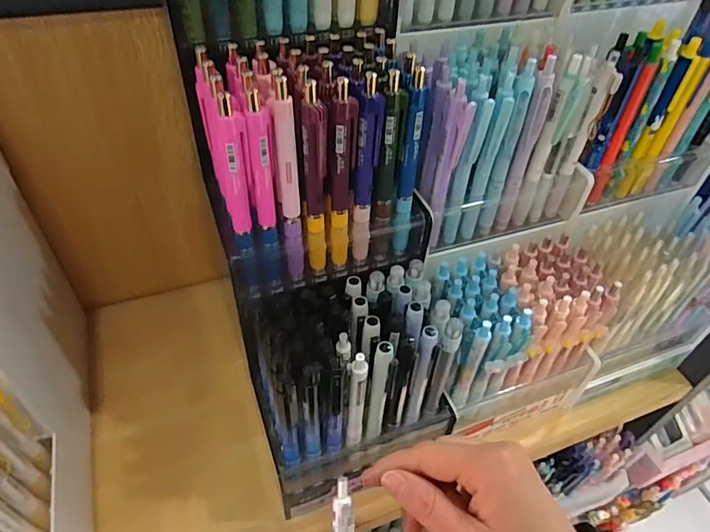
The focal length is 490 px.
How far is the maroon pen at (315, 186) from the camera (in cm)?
30.1
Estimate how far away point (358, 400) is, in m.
0.33
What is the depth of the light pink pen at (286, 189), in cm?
29.8
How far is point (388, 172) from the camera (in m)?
0.31
